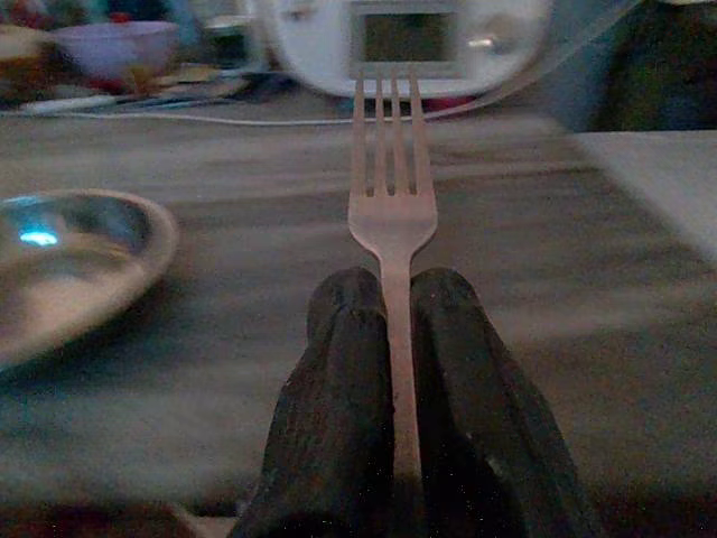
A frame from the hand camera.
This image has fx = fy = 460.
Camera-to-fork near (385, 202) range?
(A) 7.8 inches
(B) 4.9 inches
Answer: (B)
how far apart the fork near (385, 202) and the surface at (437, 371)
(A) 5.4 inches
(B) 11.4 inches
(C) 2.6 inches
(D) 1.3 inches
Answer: (C)
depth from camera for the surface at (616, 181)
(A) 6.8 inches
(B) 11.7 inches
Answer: (B)
